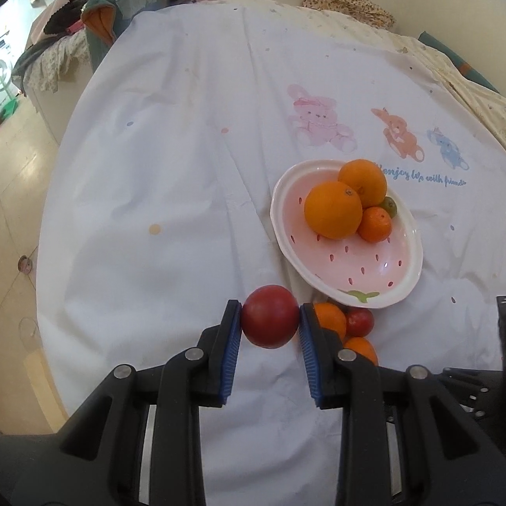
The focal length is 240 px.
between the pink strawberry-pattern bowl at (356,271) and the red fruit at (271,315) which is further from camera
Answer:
The pink strawberry-pattern bowl is farther.
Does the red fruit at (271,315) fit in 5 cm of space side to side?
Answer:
Yes.
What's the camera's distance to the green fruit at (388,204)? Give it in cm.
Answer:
I'd estimate 27.1 cm.
